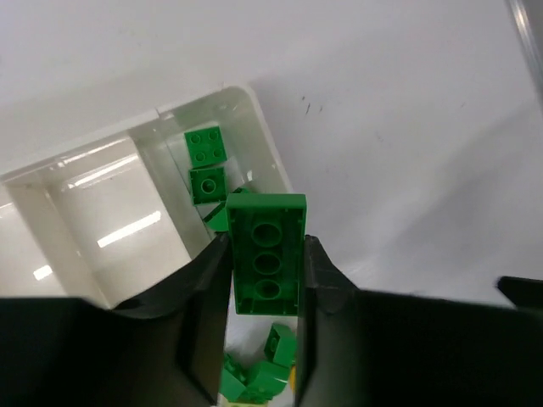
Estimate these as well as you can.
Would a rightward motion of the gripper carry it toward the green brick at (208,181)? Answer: nope
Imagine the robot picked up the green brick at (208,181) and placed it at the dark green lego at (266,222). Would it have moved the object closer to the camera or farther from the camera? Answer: closer
